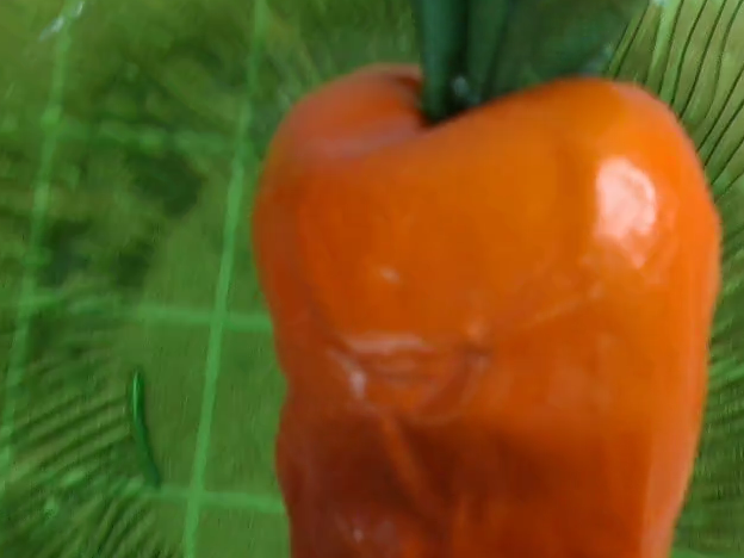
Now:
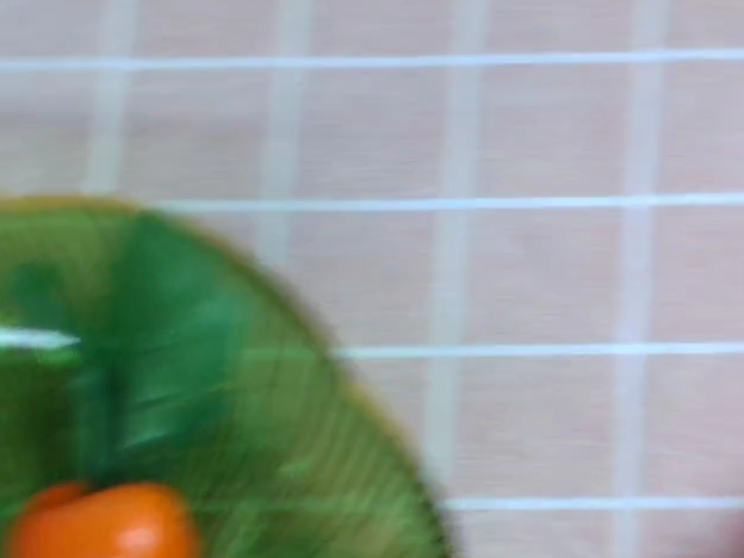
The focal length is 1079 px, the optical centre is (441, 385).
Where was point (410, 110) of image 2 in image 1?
out of view
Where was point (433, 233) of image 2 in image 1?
out of view
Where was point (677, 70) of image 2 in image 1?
out of view
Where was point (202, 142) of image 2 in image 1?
out of view
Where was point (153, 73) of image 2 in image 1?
out of view
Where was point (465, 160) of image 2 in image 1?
out of view
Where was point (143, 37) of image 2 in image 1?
out of view
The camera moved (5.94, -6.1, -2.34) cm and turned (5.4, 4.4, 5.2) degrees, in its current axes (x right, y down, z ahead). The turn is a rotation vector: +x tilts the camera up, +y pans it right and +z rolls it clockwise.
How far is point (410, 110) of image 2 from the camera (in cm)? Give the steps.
Same point in image 1: out of view, so can't triangulate
Estimated depth ≈ 26.7 cm
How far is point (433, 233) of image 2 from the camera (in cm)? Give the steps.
Same point in image 1: out of view, so can't triangulate
Estimated depth ≈ 26.3 cm
